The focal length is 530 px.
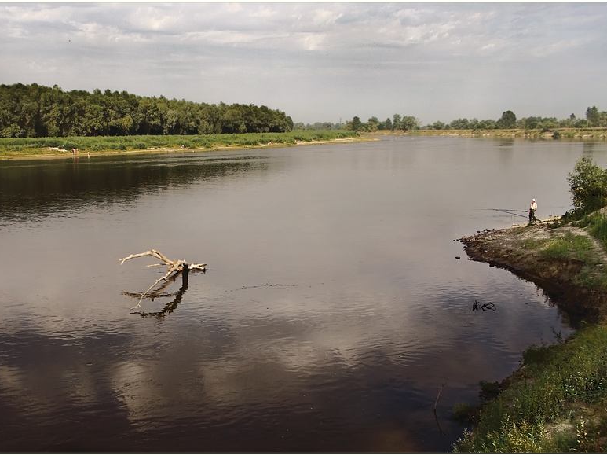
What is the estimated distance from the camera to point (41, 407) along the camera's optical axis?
1977cm

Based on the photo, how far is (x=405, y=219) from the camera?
53592mm

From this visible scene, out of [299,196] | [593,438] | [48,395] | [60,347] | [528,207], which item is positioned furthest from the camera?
[299,196]

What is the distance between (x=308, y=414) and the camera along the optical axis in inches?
757

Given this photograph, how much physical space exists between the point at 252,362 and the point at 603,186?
28728 mm

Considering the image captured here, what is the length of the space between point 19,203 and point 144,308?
135ft

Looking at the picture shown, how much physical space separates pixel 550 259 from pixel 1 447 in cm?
3113

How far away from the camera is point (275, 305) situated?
2971 cm

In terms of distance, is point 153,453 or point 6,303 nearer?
point 153,453

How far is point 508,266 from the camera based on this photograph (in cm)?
3614

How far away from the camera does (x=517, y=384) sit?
64.4 feet

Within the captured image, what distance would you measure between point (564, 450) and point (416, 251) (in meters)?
26.9

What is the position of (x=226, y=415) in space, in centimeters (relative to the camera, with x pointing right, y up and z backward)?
(-283, -689, -1927)

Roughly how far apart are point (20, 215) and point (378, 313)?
142 ft

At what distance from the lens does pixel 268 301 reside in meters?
30.3

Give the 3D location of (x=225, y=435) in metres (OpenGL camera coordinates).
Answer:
(-2.69, -7.17, -18.15)

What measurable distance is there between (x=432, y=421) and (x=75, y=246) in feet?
110

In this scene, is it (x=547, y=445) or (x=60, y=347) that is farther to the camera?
(x=60, y=347)

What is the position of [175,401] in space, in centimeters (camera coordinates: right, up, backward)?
(-491, -664, -2007)

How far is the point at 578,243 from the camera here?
107ft

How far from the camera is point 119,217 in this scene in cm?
5448

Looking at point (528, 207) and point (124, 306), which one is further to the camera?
point (528, 207)

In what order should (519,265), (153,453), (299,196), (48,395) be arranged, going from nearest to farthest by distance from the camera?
(153,453) < (48,395) < (519,265) < (299,196)
